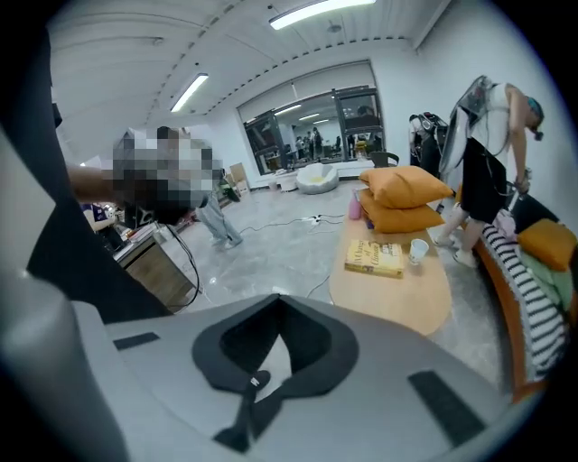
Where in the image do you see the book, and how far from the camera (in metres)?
374,256, 0.51 m

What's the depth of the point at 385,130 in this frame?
2.10 m

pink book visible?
No

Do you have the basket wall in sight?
No

